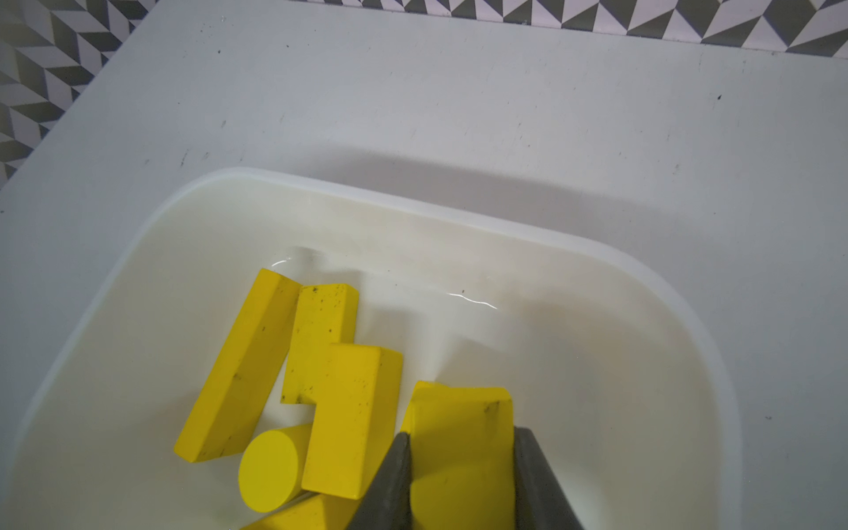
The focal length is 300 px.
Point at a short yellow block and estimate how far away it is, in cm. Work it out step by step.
Pixel: (463, 408)
Endpoints: (410, 455), (513, 455)
Size in pixels = 513 - 410 = 103 px
Actual size ~ 2.7 cm
Distance = focal length * actual size / size in pixels = 300 * 2.7 / 103 = 7.9 cm
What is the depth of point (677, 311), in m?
0.095
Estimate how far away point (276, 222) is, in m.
0.165
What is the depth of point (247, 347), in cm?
15.3
